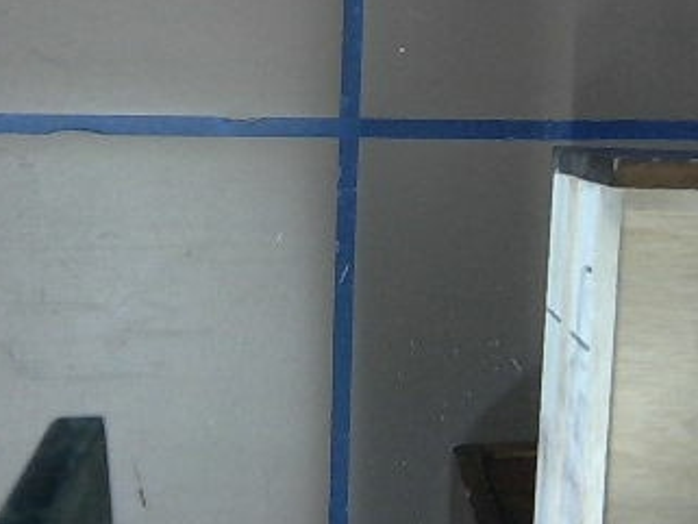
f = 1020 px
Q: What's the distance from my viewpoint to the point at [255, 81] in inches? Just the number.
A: 19.1
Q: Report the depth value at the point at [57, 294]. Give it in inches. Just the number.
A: 20.0
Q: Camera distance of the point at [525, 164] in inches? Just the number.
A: 19.7
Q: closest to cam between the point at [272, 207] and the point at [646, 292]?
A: point at [646, 292]
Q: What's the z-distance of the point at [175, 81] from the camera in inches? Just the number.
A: 19.1
